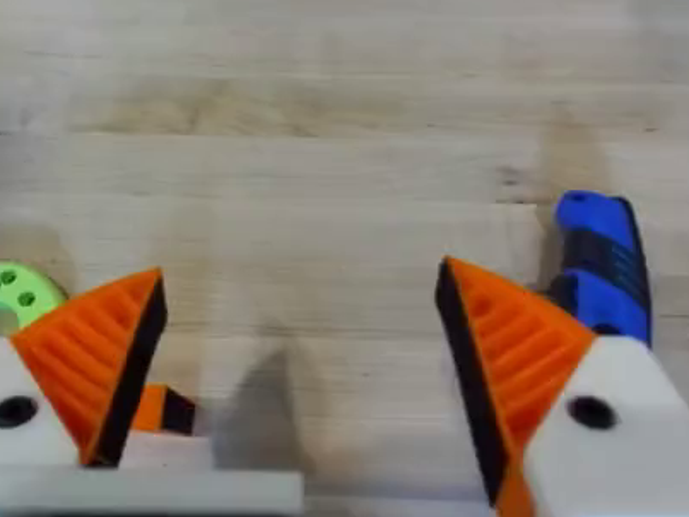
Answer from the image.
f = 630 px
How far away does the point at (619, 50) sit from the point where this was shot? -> 0.457 m
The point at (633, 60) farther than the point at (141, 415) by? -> 0.181 m
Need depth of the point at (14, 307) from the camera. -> 0.355 m
